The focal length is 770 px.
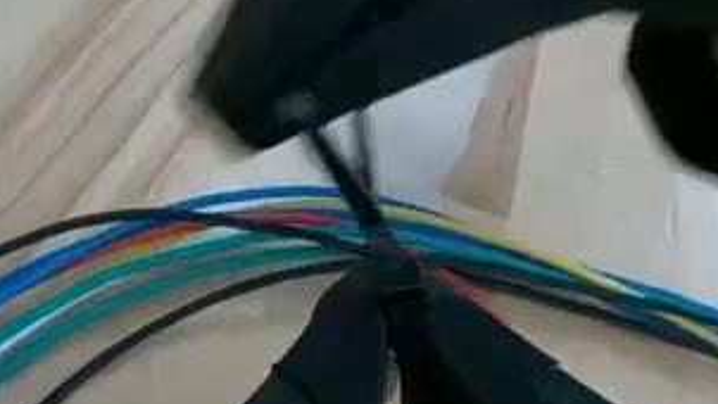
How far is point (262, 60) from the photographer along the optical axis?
0.107 metres

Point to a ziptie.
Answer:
(345, 196)

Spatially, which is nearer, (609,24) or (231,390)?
(231,390)

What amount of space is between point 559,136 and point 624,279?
53mm

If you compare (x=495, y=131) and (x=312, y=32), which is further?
(x=495, y=131)

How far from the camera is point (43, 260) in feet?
0.530

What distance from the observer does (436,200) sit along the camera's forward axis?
0.201m

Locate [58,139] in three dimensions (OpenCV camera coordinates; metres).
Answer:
(-0.074, -0.015, 0.186)

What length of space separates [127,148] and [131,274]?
39mm

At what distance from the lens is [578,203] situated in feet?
0.702

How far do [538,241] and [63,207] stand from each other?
117 millimetres

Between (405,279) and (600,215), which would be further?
(600,215)

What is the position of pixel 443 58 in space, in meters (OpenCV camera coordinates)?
(0.012, -0.021, 0.112)

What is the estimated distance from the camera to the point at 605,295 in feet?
0.629

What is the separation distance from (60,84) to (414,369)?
14.7cm

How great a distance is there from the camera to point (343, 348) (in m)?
0.079

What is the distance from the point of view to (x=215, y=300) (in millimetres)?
166

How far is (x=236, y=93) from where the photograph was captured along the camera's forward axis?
0.357 feet
